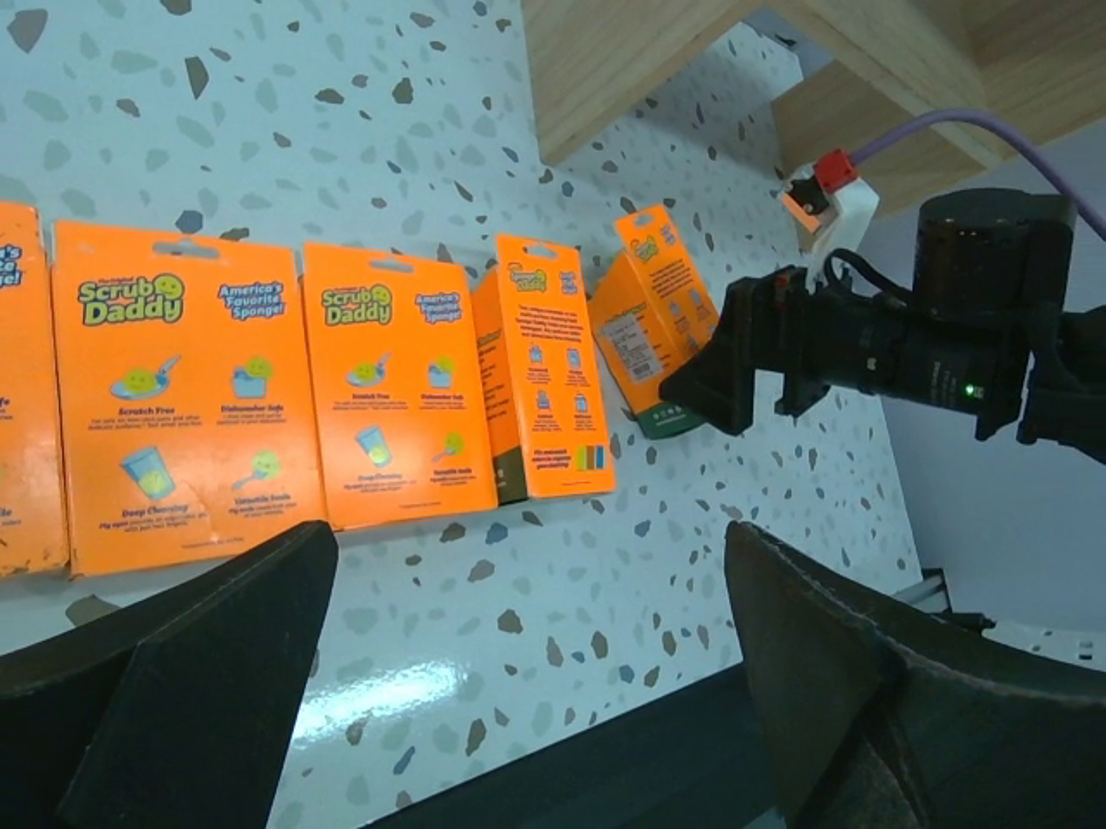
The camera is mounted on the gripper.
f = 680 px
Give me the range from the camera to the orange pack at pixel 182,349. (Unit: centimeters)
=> Approx. 30.1cm
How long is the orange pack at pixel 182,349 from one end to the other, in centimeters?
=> Approx. 14.9cm
